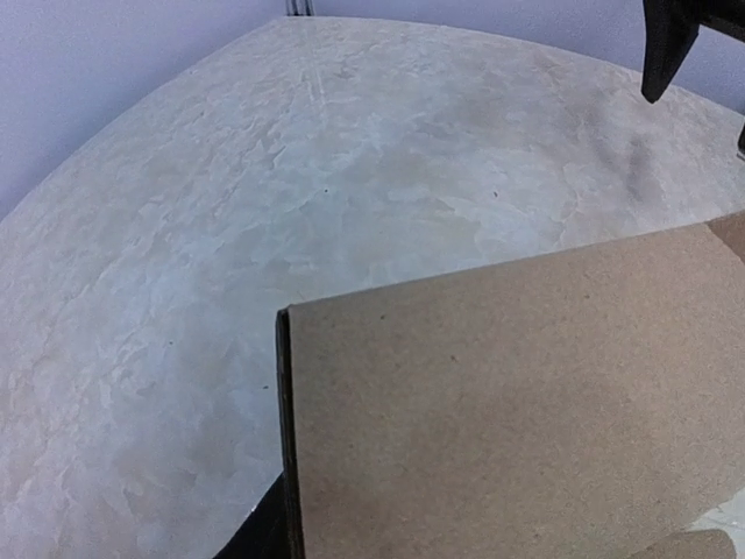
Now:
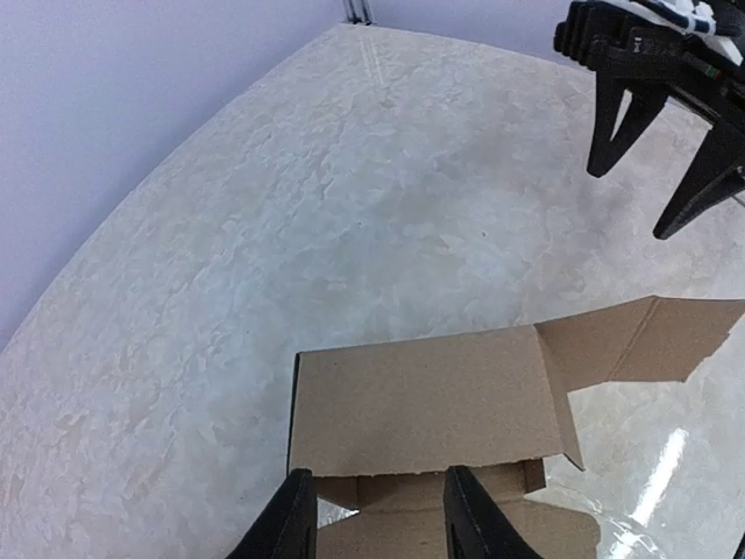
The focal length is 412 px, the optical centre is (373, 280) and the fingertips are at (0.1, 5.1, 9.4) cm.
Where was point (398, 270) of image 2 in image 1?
[390, 242]
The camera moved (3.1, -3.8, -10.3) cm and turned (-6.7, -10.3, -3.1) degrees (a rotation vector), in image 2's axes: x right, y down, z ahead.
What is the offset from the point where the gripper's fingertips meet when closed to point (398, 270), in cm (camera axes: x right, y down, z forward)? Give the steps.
In image 1: (390, 242)
Lens distortion: small
Corrected for the turn = (390, 242) rotated by (6.7, 10.3, 3.1) degrees = (470, 194)
Parallax in y = 194 − 270 = -76 px
Pixels from centre = 194 − 280 = -86 px
Depth = (focal length × move down − pixels from centre × move ahead) ÷ parallax = (412 × (-3.8) − (-86) × (-10.3)) ÷ (-76) = (-1565.6 − 885.8) ÷ (-76) = -2451.4 ÷ (-76) = 32.3 cm
Right of the camera = (x − centre x) × depth ÷ focal length = (398 − 373) × 32.3 ÷ 412 = 2.0 cm
Down from the camera = (y − centre y) × depth ÷ focal length = (270 − 280) × 32.3 ÷ 412 = -0.8 cm
From the fingertips = (right, down, depth) − fingertips = (2.0, -0.8, 32.3) − (0.1, 5.1, 9.4) = (1.9, -5.9, 22.9) cm
Would the fingertips close on that exact spot? no
